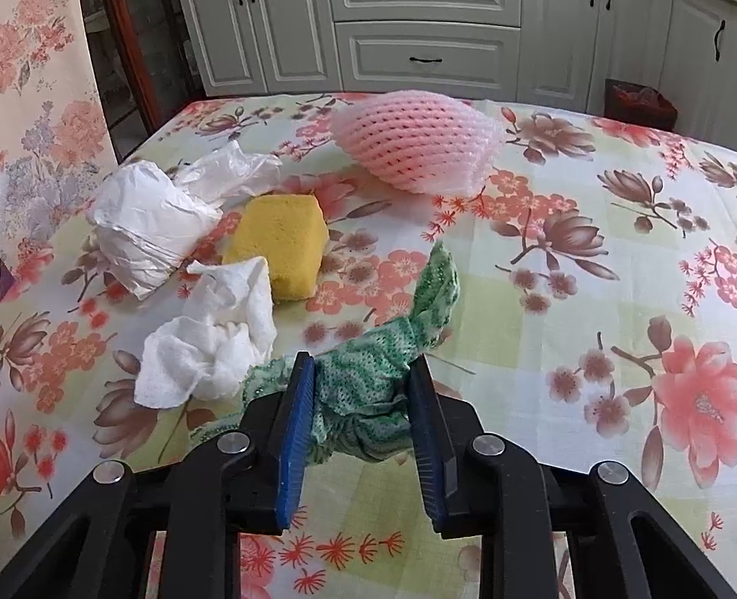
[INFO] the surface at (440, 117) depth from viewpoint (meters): 0.24
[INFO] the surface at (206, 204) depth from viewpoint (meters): 0.26
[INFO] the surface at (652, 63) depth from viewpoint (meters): 1.09
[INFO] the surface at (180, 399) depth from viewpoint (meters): 0.17
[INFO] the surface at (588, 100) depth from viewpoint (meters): 1.32
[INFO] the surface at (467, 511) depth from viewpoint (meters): 0.07
